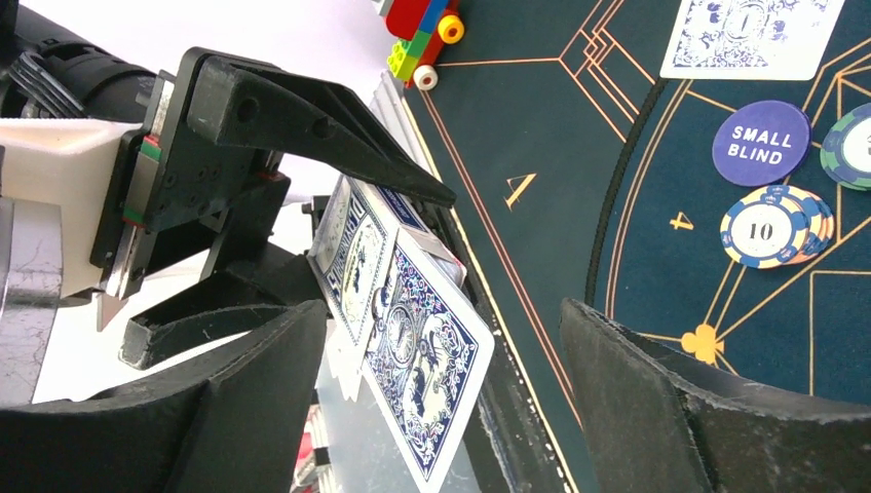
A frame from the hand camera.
Query: Please say if the playing card at pixel <751, 40> is on the left or right of the tool. Answer in a sentence.
Result: For alignment with the playing card at pixel <751, 40>, the direction of travel is right.
Query: By how much should the gripper move forward to bring its tips level with the playing card at pixel <751, 40>, in cm? Answer in a sentence.
Result: Along the gripper's pointing direction, the playing card at pixel <751, 40> lies ahead of the fingertips by 18 cm.
Query: Compute the depth of the blue-backed card at pixel <352, 245> in camera coordinates. Answer in cm. Answer in a sentence.
Result: The picture puts the blue-backed card at pixel <352, 245> at a depth of 19 cm.
Query: How far to the left or right of where the gripper is pointing is the blue-backed card at pixel <352, 245>, in cm? Answer in a sentence.
Result: To line the gripper up with the blue-backed card at pixel <352, 245>, it needs to move 4 cm to the left.
